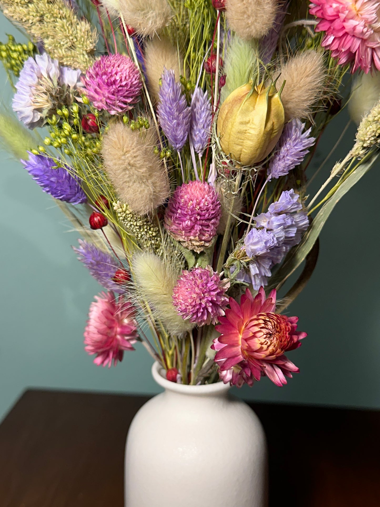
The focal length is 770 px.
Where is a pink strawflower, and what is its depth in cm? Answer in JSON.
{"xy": [257, 339], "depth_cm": 30.2}
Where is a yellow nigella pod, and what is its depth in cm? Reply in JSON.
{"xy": [251, 123], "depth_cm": 28.4}
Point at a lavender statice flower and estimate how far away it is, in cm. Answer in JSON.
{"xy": [273, 237], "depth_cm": 30.1}
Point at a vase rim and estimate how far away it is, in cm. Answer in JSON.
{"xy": [187, 388], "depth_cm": 34.1}
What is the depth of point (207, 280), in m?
0.31
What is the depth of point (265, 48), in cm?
30.7
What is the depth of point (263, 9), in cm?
28.1
